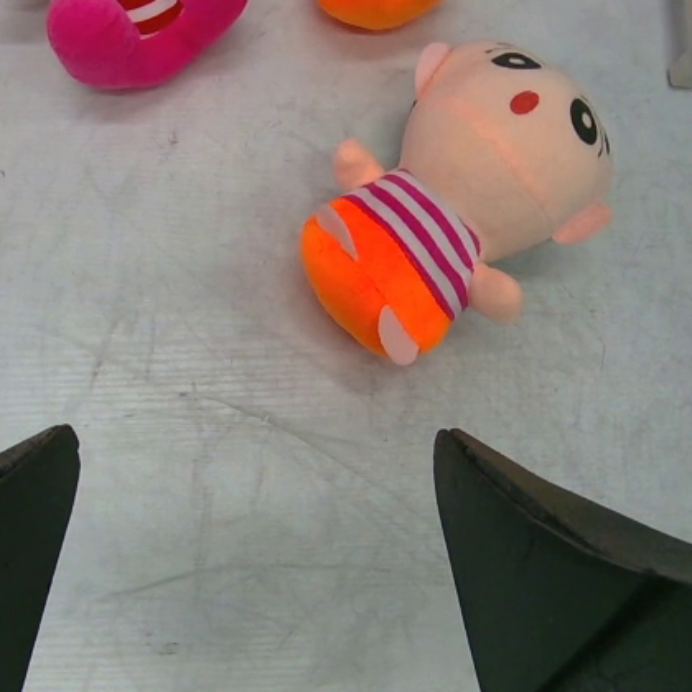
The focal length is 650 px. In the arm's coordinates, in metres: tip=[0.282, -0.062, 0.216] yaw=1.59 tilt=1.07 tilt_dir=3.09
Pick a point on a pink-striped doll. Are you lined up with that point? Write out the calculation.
Pink-striped doll: at (127, 25)
Going straight down, the gripper lands at: (227, 466)
Error right in the picture ≈ -0.057 m
Error up in the picture ≈ 0.210 m
Picture right, in the arm's axes = (cos(yaw), sin(yaw)) = (cos(1.59), sin(1.59)) = (-0.019, 1.000)
Picture up, in the arm's axes = (-sin(yaw), cos(yaw)) = (-1.000, -0.019)
Move = error right × picture right + error up × picture up = -0.057 × (-0.019, 1.000) + 0.210 × (-1.000, -0.019) = (-0.209, -0.061) m
New position = tip + move = (0.282, -0.062) + (-0.209, -0.061) = (0.073, -0.123) m
Distance to move = √((-0.209)² + (-0.061)²) = 0.218 m
Lined up (within 0.02 m)? 0.218 ≥ 0.02, so no
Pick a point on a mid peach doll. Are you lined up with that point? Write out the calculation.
Mid peach doll: at (504, 170)
Going straight down, the gripper lands at: (227, 466)
Error right in the picture ≈ 0.119 m
Error up in the picture ≈ 0.132 m
Picture right, in the arm's axes = (cos(yaw), sin(yaw)) = (cos(1.59), sin(1.59)) = (-0.019, 1.000)
Picture up, in the arm's axes = (-sin(yaw), cos(yaw)) = (-1.000, -0.019)
Move = error right × picture right + error up × picture up = 0.119 × (-0.019, 1.000) + 0.132 × (-1.000, -0.019) = (-0.134, 0.116) m
New position = tip + move = (0.282, -0.062) + (-0.134, 0.116) = (0.148, 0.054) m
Distance to move = √((-0.134)² + 0.116²) = 0.177 m
Lined up (within 0.02 m)? 0.177 ≥ 0.02, so no
